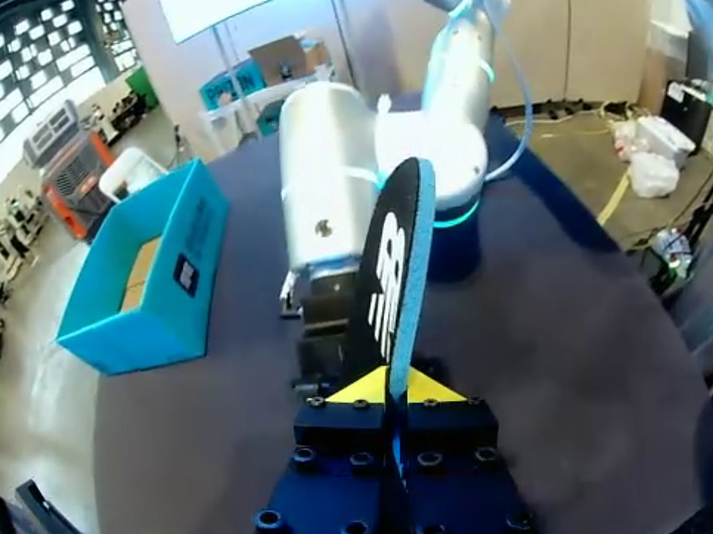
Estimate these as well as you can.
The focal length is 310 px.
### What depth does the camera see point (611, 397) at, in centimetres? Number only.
23.7

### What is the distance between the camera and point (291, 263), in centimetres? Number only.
27.4

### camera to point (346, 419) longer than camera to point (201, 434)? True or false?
false

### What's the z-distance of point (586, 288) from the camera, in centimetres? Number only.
32.6

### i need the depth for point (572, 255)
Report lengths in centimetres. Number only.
36.0

